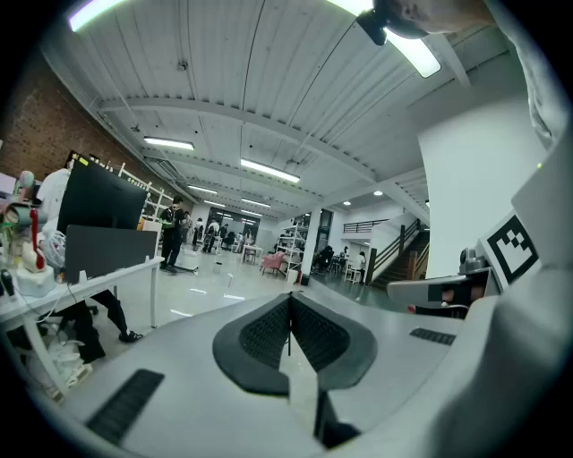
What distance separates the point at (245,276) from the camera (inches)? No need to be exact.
~141 inches.
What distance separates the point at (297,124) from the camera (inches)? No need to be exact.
~68 inches.
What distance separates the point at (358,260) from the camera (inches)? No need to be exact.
~168 inches.
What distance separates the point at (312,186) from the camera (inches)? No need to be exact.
~145 inches.
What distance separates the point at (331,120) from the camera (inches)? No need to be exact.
~60 inches.
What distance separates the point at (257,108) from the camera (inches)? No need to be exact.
~60 inches.
